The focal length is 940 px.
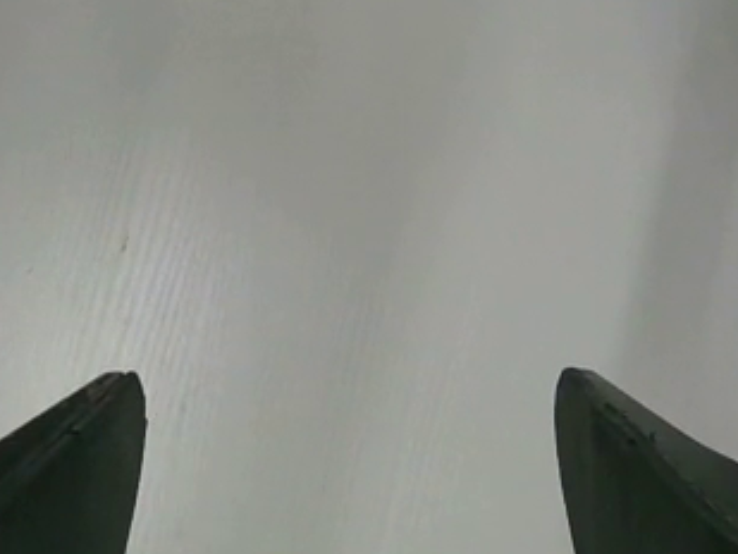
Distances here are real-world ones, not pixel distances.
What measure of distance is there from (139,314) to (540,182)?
192 millimetres

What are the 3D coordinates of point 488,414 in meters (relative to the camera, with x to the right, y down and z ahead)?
(0.054, 0.062, 0.428)

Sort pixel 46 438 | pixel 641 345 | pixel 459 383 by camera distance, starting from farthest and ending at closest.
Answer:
pixel 641 345 → pixel 459 383 → pixel 46 438

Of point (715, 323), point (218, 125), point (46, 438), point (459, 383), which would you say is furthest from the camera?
point (715, 323)

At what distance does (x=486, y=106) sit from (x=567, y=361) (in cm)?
13.4

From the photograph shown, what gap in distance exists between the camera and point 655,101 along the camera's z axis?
454 mm

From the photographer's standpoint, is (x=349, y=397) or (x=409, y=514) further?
(x=409, y=514)

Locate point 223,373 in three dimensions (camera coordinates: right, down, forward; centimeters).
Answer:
(-5.4, 3.6, 34.6)

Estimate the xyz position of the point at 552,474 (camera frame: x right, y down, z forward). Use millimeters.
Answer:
(90, 97, 462)

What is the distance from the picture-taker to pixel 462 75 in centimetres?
38.4

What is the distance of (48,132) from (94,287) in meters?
0.054

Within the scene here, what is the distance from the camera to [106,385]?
133 millimetres

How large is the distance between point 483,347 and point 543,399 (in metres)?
0.049

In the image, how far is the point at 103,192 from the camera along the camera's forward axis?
308 mm

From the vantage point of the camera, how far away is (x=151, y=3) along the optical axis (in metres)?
0.306

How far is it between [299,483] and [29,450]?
0.279m

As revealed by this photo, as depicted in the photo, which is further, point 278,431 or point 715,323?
point 715,323

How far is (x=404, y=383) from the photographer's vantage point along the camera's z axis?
397 millimetres

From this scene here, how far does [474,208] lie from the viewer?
40.1cm

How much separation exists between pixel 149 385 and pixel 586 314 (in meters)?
0.221

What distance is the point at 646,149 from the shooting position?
1.497 ft

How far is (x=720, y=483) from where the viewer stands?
0.096m

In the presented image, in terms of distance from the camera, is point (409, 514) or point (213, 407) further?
point (409, 514)
